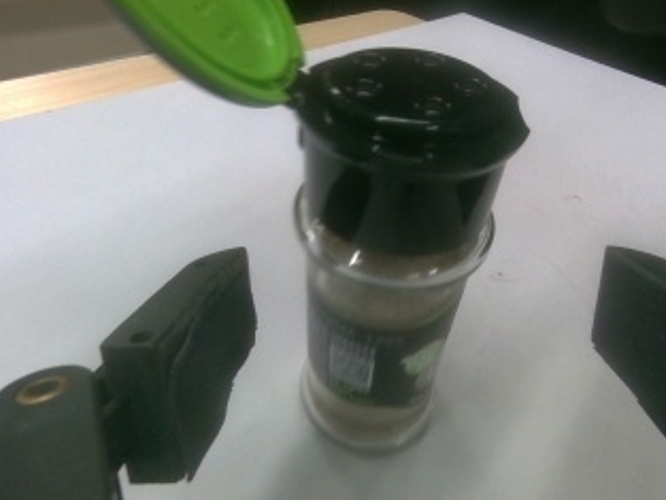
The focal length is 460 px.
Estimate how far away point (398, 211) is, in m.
0.077
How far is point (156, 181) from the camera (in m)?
0.223
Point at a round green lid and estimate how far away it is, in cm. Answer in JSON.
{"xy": [220, 30], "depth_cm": 7.4}
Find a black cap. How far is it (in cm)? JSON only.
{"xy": [413, 128], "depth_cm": 7.0}
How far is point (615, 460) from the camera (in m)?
0.144
